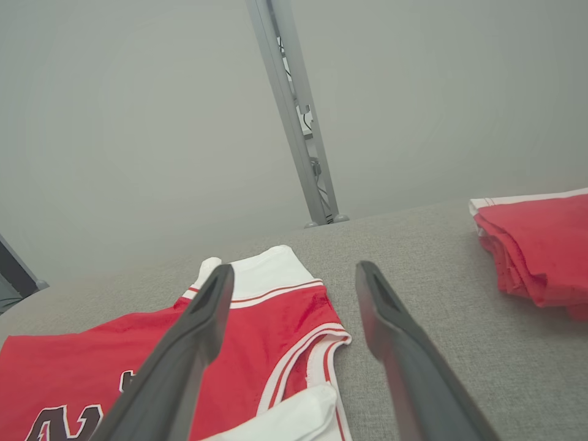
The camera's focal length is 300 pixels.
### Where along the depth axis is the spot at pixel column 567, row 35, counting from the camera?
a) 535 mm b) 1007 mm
a) 535 mm

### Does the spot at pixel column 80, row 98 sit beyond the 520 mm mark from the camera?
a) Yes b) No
a) Yes

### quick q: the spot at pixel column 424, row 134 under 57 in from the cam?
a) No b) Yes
b) Yes

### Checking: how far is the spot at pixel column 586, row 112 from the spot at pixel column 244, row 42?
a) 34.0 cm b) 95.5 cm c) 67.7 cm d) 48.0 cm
c) 67.7 cm

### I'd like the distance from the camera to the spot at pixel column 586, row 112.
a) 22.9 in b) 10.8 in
a) 22.9 in

